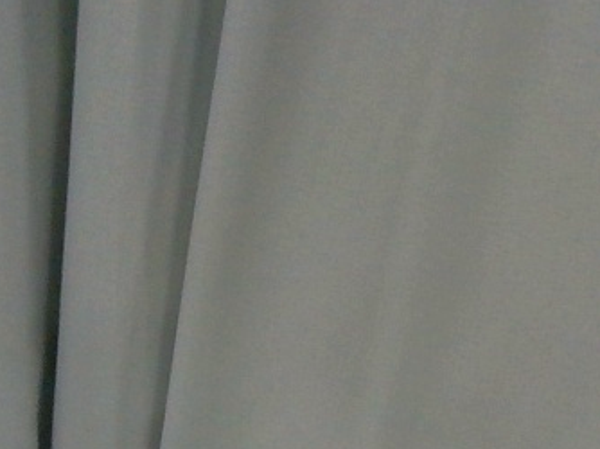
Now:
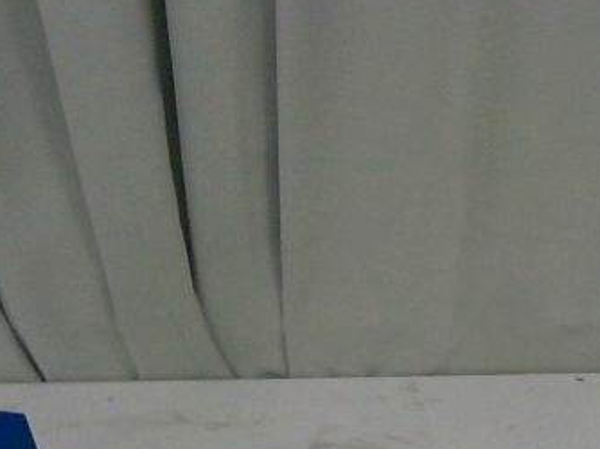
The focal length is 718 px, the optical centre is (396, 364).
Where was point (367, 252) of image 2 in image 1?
out of view
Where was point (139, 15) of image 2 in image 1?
[25, 276]
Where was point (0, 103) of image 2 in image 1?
out of view
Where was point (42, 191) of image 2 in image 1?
out of view
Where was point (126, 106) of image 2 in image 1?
out of view
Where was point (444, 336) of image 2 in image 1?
out of view
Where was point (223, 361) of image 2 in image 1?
out of view
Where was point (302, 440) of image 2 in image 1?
out of view
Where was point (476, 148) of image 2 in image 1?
out of view
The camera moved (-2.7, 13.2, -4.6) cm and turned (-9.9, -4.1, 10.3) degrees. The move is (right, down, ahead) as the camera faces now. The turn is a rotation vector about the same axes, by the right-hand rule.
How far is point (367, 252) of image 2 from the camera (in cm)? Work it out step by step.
In image 1: out of view, so can't triangulate
Depth by eye: about 54.2 cm
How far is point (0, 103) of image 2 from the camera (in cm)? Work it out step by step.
In image 1: out of view, so can't triangulate
Depth by eye: about 46.6 cm
